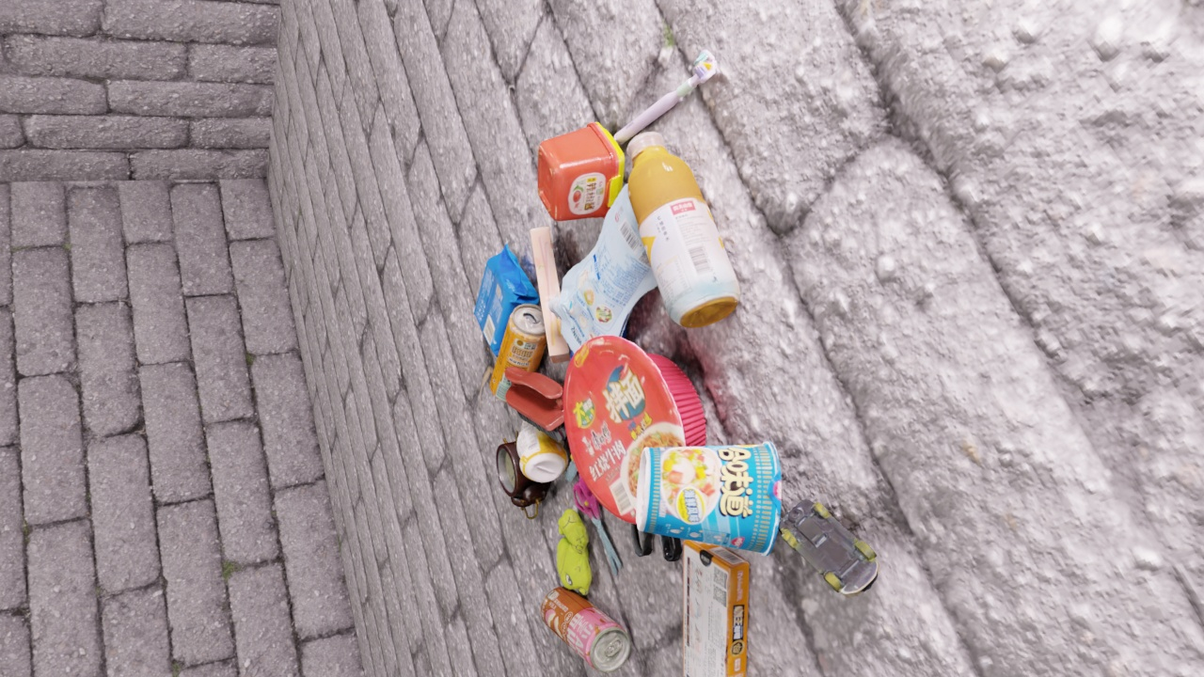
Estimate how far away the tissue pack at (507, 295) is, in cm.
120.3
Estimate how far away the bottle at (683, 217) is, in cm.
79.3
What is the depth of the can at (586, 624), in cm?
107.7
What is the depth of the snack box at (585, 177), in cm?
92.9
